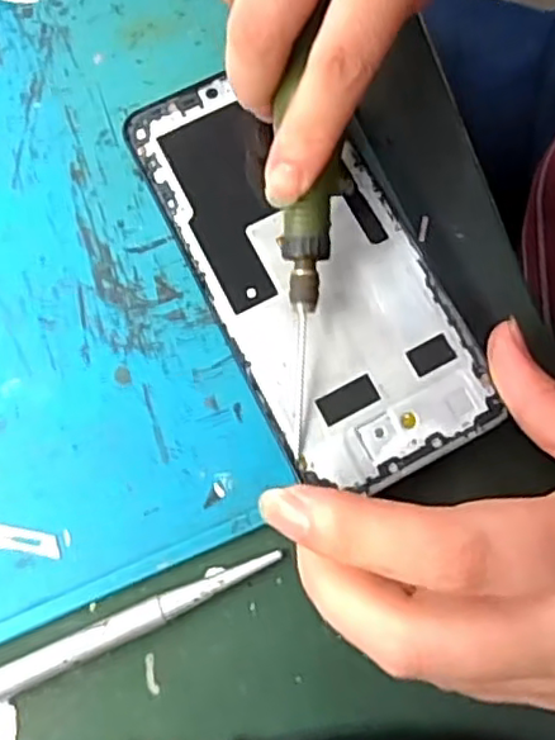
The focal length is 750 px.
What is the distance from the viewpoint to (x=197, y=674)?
24.2 centimetres

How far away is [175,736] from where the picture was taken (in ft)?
0.781

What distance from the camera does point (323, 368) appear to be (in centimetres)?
25.3

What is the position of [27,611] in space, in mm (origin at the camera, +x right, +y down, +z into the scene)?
(-76, 71, 245)

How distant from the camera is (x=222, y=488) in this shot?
25.2 cm

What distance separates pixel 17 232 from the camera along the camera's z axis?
10.69 inches

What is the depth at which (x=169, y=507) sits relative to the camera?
25.1cm

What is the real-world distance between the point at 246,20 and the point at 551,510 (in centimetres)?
15.7

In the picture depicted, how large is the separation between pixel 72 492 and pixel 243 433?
0.190 ft

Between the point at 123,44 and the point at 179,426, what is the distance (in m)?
0.153

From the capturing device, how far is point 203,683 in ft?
0.792

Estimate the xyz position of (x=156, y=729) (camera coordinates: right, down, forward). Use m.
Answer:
(-0.035, 0.104, 0.239)

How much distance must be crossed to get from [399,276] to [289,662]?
12.8 centimetres

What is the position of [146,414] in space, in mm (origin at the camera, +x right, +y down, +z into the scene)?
(-44, 13, 257)

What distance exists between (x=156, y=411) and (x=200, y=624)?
0.223 ft

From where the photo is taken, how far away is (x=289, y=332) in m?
0.255

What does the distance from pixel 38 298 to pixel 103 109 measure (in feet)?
0.256

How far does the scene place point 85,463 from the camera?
0.255 m
